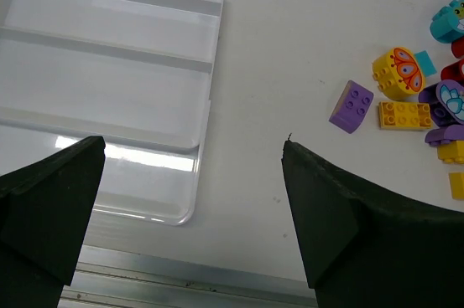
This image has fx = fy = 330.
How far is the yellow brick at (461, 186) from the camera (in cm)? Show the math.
Real size ≈ 3.2 cm
Edge pixels: (461, 172), (461, 199)
Apparent size = 199 − 172 = 27 px
Distance = focal length × real size ÷ apparent size = 330 × 3.2 ÷ 27 = 39.1 cm
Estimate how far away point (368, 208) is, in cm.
7.3
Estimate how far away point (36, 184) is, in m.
0.09
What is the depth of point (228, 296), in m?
0.36
